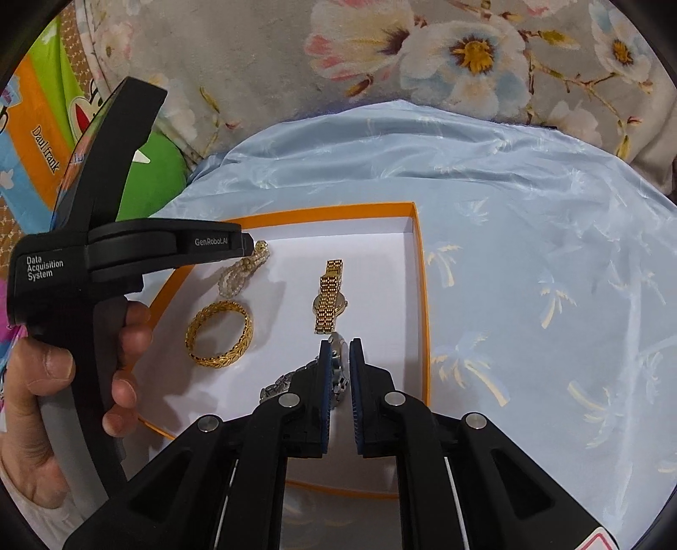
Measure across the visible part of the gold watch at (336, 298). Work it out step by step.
True size ≈ 2.2 cm
Edges: (318, 294), (347, 302)
Size in pixels = √((347 − 318)² + (302 − 294)²) = 30 px
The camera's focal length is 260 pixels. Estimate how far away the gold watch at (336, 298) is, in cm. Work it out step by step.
Depth = focal length × true size ÷ size in pixels = 260 × 2.2 ÷ 30 = 19.1 cm
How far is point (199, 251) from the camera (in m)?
0.103
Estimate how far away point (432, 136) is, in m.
0.293
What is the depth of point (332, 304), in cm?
17.7
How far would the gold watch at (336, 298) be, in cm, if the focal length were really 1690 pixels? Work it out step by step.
Depth = focal length × true size ÷ size in pixels = 1690 × 2.2 ÷ 30 = 123.9 cm
